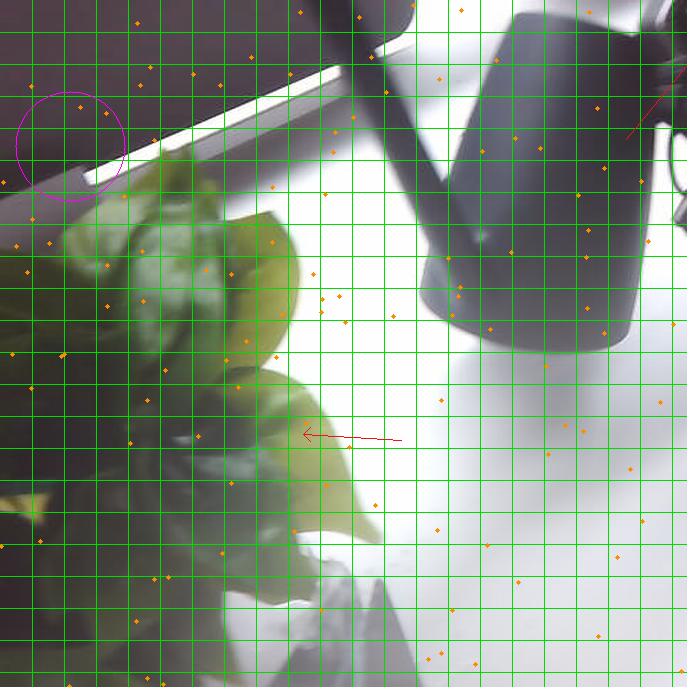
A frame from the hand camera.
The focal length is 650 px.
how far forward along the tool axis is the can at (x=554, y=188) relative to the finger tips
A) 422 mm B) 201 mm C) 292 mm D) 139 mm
C

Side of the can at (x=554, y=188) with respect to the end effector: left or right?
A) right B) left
A

